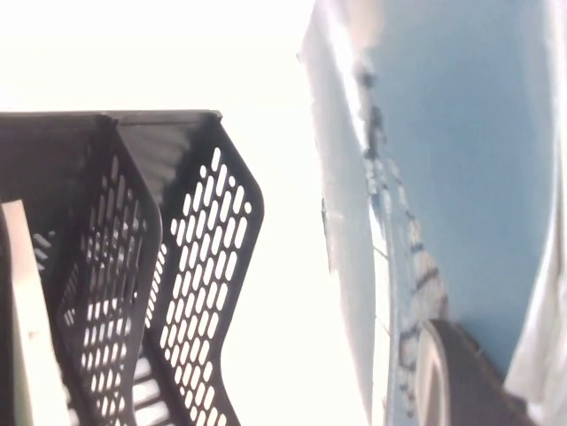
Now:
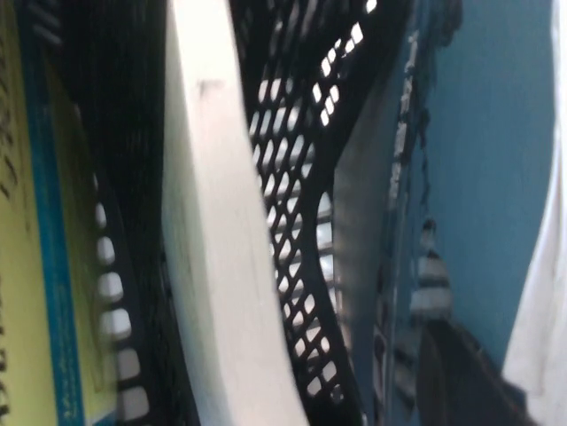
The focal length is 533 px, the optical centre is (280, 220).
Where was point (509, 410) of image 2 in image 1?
on the gripper
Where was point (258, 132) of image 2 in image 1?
[87, 343]
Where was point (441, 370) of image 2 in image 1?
on the gripper
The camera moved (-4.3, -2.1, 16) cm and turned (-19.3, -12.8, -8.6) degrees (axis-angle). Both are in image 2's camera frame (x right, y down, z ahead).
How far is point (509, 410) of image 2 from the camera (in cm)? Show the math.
Match in image 1: it moves with the camera, so can't triangulate
Depth ≈ 7.6 cm
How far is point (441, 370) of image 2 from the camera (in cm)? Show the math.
Match in image 1: it moves with the camera, so can't triangulate
Depth ≈ 9.0 cm
